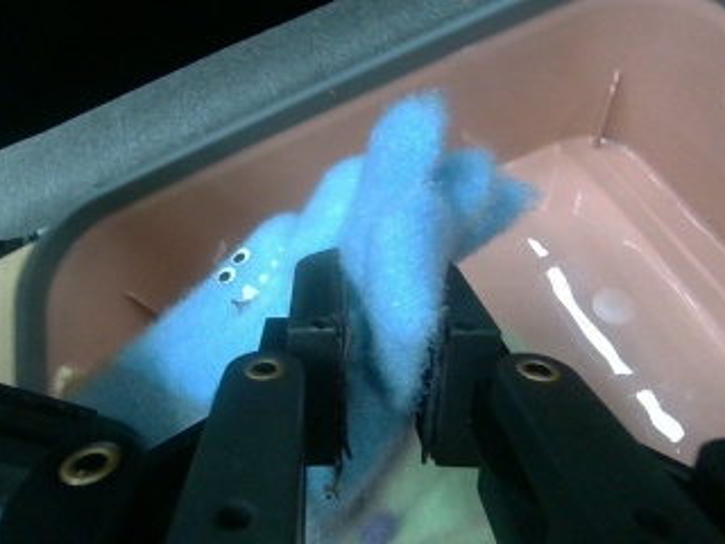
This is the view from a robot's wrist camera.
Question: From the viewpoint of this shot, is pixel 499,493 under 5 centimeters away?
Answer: no

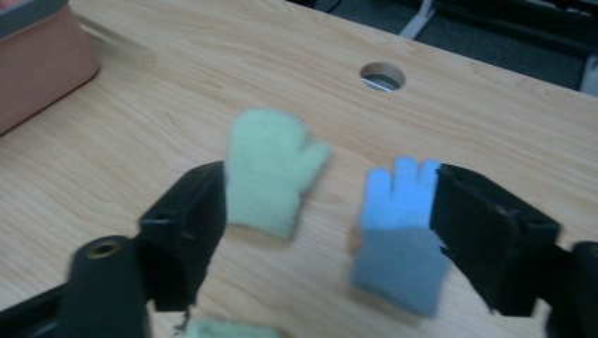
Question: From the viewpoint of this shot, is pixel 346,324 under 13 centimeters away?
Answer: no

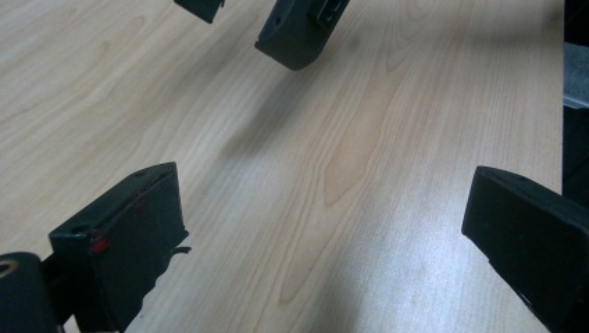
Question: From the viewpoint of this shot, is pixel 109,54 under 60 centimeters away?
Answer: yes

